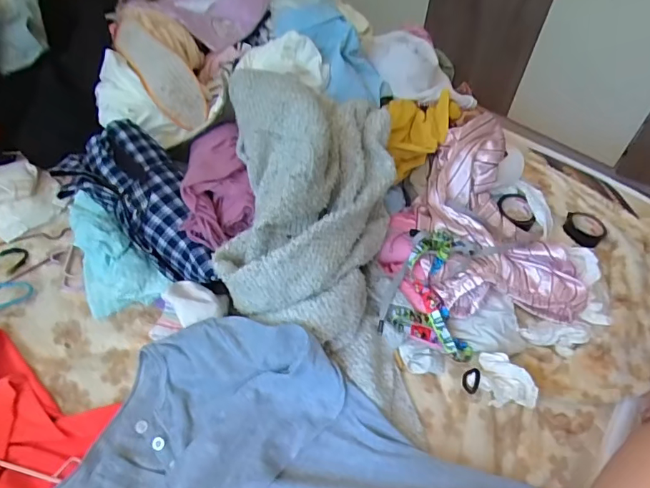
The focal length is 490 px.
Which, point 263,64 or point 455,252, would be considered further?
point 263,64

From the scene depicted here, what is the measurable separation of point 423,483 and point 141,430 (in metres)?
0.32

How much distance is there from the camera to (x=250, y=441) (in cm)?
54.7

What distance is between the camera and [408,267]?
2.146 ft

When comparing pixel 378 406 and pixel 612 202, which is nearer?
pixel 378 406

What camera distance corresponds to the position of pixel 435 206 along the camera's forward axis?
734 mm

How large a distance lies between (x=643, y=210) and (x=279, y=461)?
793mm

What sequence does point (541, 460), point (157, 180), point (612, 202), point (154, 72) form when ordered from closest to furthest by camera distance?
point (541, 460), point (157, 180), point (154, 72), point (612, 202)

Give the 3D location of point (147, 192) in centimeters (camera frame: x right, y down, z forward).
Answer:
(-22.7, -6.6, 62.4)

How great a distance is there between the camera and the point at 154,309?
66.5 cm

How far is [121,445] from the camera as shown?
54.1 cm

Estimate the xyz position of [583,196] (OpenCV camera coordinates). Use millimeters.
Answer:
(466, -86, 877)

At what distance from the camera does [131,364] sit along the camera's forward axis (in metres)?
0.61

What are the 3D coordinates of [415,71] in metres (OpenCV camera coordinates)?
(0.149, -0.282, 0.797)

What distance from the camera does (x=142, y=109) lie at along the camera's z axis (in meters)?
0.74

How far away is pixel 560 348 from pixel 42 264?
731 millimetres

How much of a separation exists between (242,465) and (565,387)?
0.41 m

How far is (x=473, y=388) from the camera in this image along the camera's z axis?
1.967 ft

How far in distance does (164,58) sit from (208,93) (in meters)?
0.09

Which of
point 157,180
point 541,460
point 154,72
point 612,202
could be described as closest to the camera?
point 541,460

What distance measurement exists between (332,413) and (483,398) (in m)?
0.19

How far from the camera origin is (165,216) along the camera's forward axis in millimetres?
618

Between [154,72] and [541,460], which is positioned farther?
[154,72]
